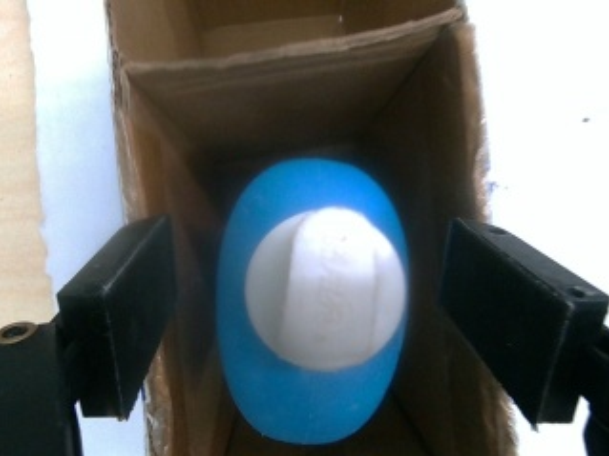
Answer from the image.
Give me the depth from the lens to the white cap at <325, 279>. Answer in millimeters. 76
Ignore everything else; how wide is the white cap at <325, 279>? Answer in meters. 0.032
